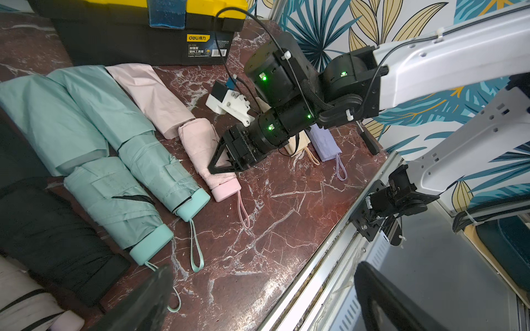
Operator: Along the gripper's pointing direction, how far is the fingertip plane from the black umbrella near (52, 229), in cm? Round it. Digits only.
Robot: 10
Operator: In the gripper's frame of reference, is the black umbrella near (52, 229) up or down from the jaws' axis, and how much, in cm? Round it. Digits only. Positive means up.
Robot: -8
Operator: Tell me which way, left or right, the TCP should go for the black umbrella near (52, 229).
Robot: left
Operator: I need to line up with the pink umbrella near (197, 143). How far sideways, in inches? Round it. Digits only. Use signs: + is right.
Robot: -5
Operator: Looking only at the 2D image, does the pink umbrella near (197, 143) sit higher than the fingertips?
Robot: yes
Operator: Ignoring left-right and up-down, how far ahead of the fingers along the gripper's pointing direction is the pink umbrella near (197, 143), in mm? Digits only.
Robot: 265
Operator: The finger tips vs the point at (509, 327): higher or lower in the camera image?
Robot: higher
